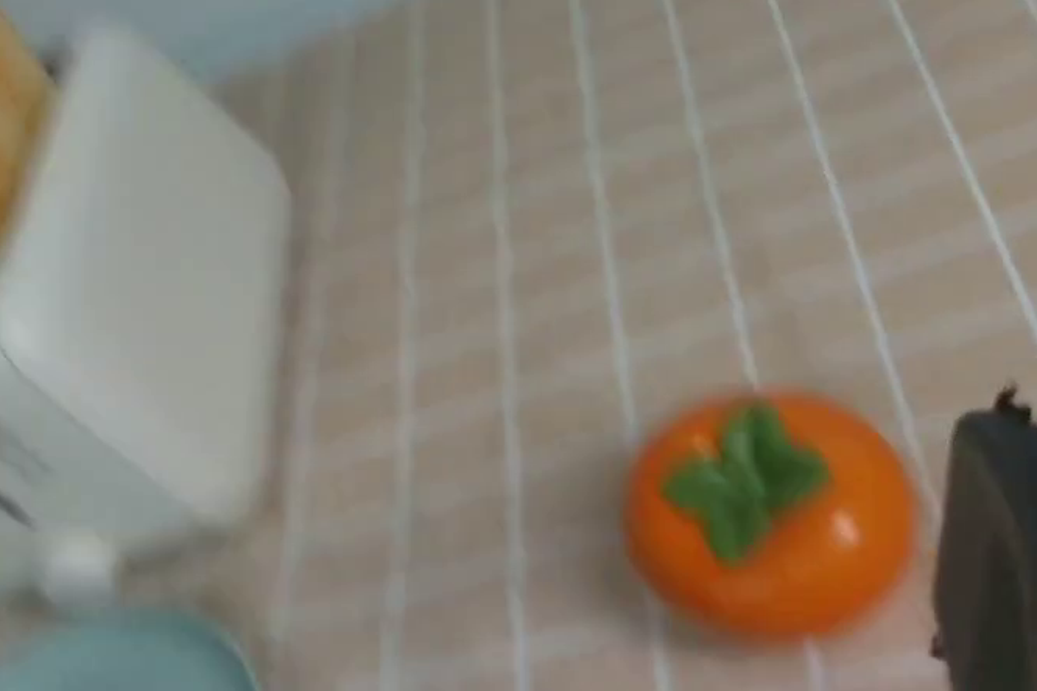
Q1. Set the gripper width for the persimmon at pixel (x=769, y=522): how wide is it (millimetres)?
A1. 84 millimetres

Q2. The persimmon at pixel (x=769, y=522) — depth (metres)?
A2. 0.405 metres

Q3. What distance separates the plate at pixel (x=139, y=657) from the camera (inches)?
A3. 21.0 inches

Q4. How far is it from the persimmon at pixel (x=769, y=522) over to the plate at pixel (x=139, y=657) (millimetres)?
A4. 262 millimetres

